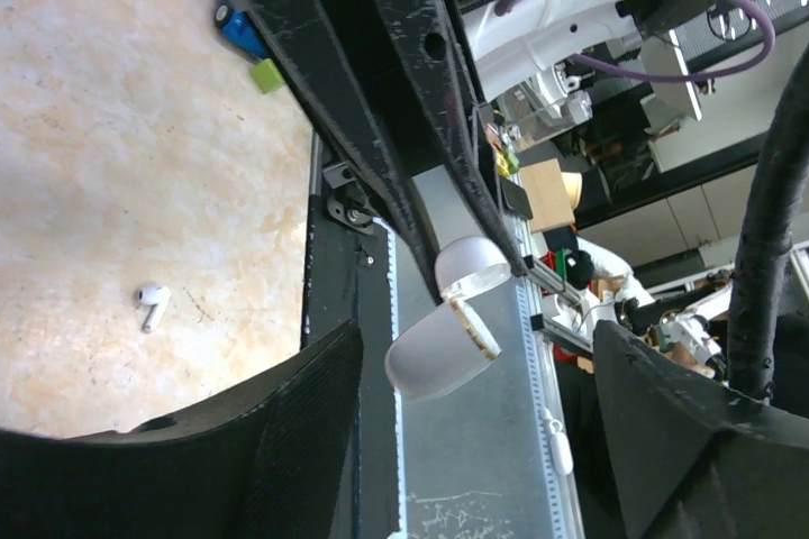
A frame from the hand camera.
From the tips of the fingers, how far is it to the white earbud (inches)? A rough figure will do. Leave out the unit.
11
